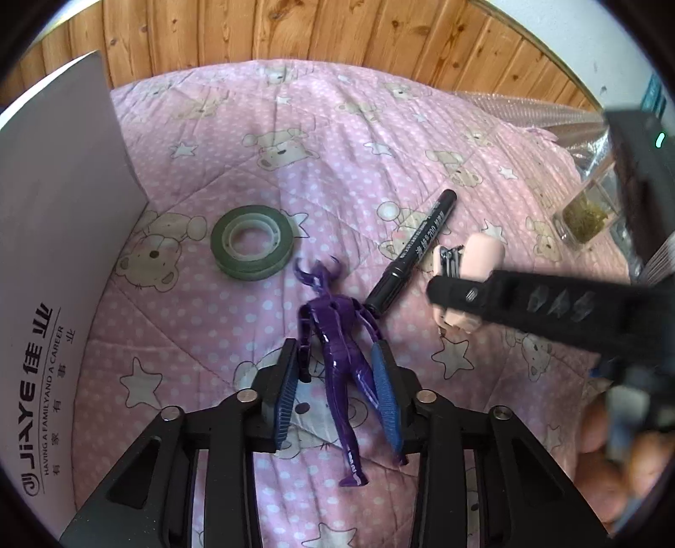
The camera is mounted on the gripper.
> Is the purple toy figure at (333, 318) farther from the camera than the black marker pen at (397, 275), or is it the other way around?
black marker pen
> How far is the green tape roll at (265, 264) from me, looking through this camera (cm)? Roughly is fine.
14
